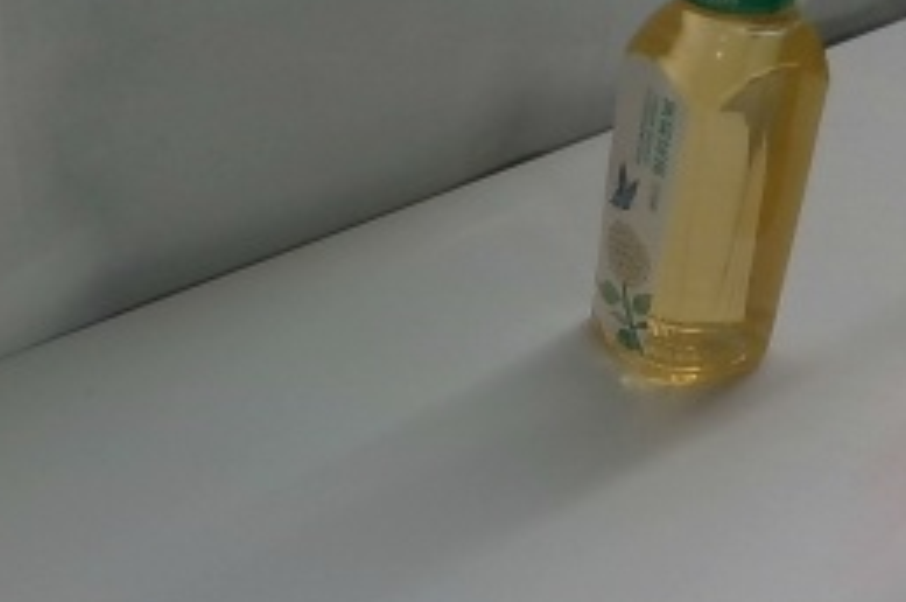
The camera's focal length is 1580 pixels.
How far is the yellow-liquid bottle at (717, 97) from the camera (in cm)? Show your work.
True span ≈ 6.4 cm
Opposite edges: (620, 75), (815, 119)
Span in the image = sqrt((815 - 620)^2 + (119 - 75)^2) = 200 px
Depth = focal length * true span / span in the image = 1580 * 6.4 / 200 = 50.6 cm
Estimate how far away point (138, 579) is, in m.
0.489
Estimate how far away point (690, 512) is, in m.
0.496
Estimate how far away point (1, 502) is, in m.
0.515
